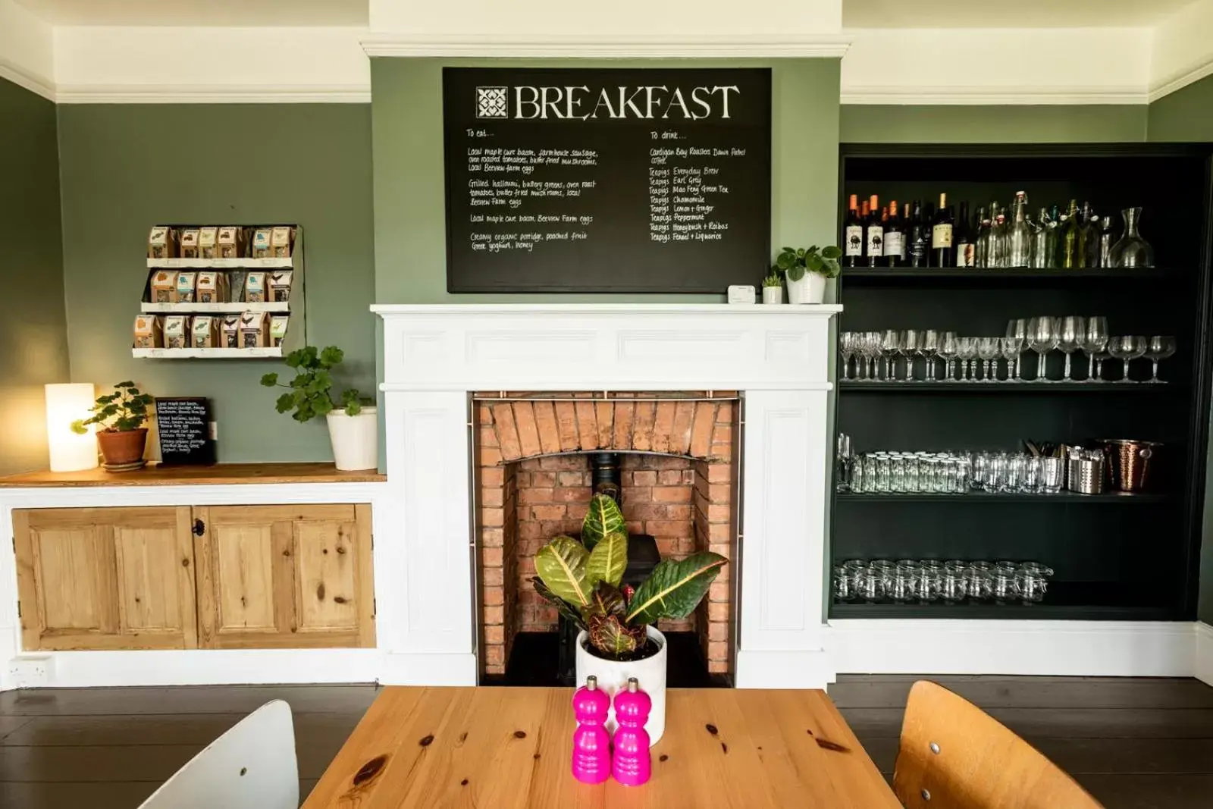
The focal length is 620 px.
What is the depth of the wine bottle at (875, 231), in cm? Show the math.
Opposite edges: (874, 194), (874, 267)
Actual size ≈ 30.0 cm
Apparent size = 267 - 194 = 73 px
Depth = focal length · actual size / apparent size = 620 · 30.0 / 73 = 254.8 cm
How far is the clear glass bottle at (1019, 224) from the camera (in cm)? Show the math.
Opposite edges: (1021, 190), (1017, 267)
Actual size ≈ 32.5 cm
Apparent size = √((1021 - 1017)² + (267 - 190)²) = 77 px
Depth = focal length · actual size / apparent size = 620 · 32.5 / 77 = 261.7 cm
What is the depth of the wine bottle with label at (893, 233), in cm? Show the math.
Opposite edges: (894, 200), (894, 266)
Actual size ≈ 27.1 cm
Apparent size = 266 - 200 = 66 px
Depth = focal length · actual size / apparent size = 620 · 27.1 / 66 = 254.6 cm
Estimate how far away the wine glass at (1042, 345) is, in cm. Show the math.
Opposite edges: (1044, 316), (1039, 380)
Actual size ≈ 27.4 cm
Apparent size = √((1044 - 1039)² + (380 - 316)²) = 64 px
Depth = focal length · actual size / apparent size = 620 · 27.4 / 64 = 265.4 cm
